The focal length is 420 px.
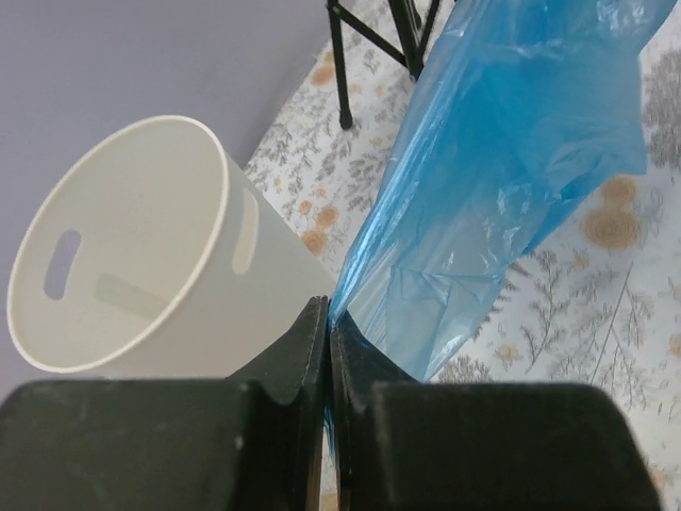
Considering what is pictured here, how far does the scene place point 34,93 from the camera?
1.361 ft

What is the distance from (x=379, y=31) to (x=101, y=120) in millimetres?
417

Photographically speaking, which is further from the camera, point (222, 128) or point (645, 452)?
point (222, 128)

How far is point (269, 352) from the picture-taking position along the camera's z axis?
0.308 feet

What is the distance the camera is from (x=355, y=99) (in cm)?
59.0

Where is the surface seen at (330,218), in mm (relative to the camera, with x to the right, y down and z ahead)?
(-2, -50, 521)

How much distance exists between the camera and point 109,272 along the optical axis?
0.375 meters

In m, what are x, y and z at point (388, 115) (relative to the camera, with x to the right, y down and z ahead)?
(0.075, -0.190, 0.552)

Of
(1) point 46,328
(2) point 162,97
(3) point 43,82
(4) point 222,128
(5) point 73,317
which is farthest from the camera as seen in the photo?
(4) point 222,128

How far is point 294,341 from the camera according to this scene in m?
0.102

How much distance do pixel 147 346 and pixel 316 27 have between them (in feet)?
2.013

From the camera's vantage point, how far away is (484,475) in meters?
0.030

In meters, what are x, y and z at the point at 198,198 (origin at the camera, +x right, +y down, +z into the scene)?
(-0.123, -0.056, 0.383)

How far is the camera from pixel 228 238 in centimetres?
24.8

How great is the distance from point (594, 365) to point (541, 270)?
0.094 metres

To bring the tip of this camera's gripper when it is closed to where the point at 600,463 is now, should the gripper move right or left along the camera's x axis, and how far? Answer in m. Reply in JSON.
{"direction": "right", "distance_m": 0.021}

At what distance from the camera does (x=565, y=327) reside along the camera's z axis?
0.367m

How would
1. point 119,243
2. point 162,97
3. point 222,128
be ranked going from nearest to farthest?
point 119,243, point 162,97, point 222,128

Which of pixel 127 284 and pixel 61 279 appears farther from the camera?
pixel 127 284

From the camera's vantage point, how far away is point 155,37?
488 millimetres

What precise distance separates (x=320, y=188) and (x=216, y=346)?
0.313 meters

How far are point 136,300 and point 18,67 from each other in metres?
0.254

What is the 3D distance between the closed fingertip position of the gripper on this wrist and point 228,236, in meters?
0.120

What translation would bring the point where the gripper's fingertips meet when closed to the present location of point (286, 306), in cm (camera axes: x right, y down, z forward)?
(-3.4, 1.8, 17.4)

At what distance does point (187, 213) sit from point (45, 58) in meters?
0.219

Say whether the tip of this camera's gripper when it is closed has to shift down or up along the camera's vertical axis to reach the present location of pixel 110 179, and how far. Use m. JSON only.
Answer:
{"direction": "up", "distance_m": 0.085}

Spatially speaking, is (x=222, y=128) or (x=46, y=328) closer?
(x=46, y=328)
